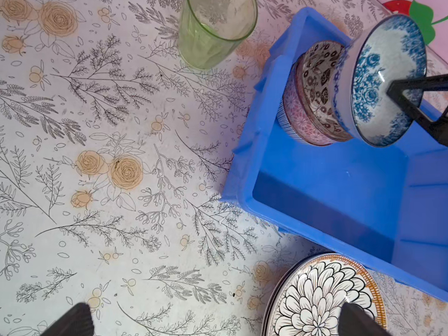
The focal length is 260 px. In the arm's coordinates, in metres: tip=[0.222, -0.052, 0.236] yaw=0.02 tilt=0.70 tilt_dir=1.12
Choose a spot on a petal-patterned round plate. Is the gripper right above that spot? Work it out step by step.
Petal-patterned round plate: pixel (328, 281)
Where the gripper would land: (144, 245)
Gap right in the image ≈ 0.263 m
Gap up in the image ≈ -0.057 m
Image right, in the arm's axes = (cos(yaw), sin(yaw)) = (cos(0.02), sin(0.02)) = (1.000, 0.020)
Image up, in the arm's axes = (-sin(yaw), cos(yaw)) = (-0.020, 1.000)
Move = gap right × image right + gap up × image up = 0.263 × (1.000, 0.020) + (-0.057) × (-0.020, 1.000) = (0.264, -0.052) m
Goal = tip + move = (0.222, -0.052) + (0.264, -0.052) = (0.486, -0.104) m
Length of the move = √(0.264² + (-0.052)²) = 0.269 m
Lined up (within 0.02 m)? 0.269 ≥ 0.02, so no
